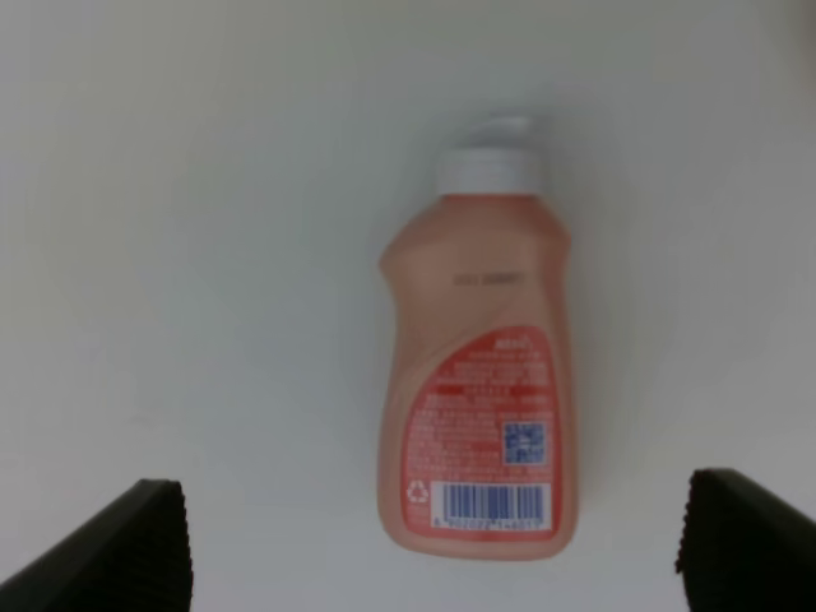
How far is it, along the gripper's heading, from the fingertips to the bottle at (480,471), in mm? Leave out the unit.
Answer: 72
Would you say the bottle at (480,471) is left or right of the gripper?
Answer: right
